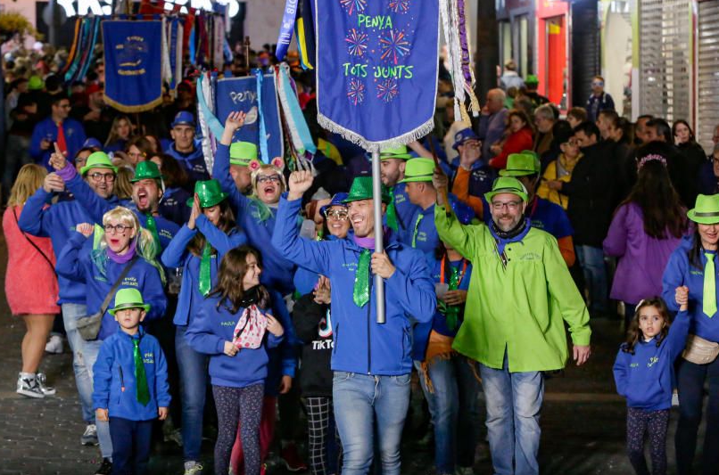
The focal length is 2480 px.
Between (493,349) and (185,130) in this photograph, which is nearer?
(493,349)

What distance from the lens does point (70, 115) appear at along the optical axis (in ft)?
112

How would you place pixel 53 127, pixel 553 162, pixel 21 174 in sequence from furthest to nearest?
pixel 53 127, pixel 553 162, pixel 21 174

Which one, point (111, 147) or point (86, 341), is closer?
point (86, 341)

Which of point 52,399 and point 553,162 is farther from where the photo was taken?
point 553,162

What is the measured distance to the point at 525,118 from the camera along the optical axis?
2871 cm

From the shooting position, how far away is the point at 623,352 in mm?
14631

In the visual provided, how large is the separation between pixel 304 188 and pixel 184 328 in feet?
10.0

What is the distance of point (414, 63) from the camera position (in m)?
13.4

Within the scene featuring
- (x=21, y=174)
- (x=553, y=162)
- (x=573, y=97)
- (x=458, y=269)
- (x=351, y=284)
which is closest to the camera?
(x=351, y=284)

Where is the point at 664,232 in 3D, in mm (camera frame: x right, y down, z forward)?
(2292, -40, 18670)

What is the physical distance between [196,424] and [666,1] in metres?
25.8

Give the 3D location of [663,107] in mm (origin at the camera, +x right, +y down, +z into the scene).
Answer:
(4967, -2130, 40575)

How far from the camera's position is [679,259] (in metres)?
14.8

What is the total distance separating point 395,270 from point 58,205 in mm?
5579

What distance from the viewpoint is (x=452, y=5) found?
1336 centimetres

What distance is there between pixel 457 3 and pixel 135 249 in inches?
131

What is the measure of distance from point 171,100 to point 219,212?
64.5 feet

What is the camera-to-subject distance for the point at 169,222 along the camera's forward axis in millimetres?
16954

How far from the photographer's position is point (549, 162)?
2585 cm

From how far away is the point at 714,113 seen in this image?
36.0 meters

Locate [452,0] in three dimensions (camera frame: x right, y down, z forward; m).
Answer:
(0.50, -1.28, 13.35)

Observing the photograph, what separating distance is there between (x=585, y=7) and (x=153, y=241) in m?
35.5
